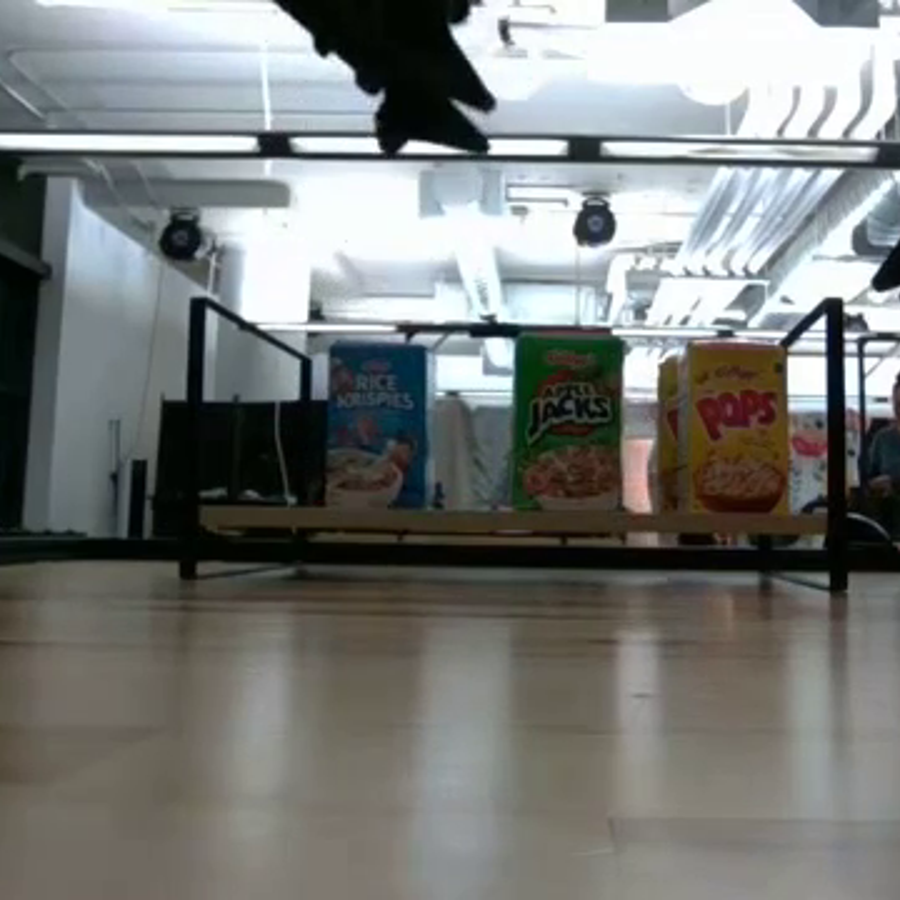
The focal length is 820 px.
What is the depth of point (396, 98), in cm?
61.4
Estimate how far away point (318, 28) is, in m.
0.574
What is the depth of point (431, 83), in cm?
54.4
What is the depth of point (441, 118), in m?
0.606
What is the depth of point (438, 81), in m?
0.541
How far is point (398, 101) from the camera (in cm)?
61.4
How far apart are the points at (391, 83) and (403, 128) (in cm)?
3.2
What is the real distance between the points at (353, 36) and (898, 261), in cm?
39.2
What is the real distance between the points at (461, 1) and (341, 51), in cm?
9.9
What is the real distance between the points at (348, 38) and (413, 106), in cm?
6.5
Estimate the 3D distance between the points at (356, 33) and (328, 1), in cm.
3.2
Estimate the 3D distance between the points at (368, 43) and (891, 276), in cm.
38.3
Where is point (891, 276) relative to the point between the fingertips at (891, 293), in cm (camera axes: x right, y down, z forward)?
-1.1, -0.6, -2.7
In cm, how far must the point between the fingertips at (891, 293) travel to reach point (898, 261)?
3.6
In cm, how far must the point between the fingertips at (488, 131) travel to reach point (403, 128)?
7.2
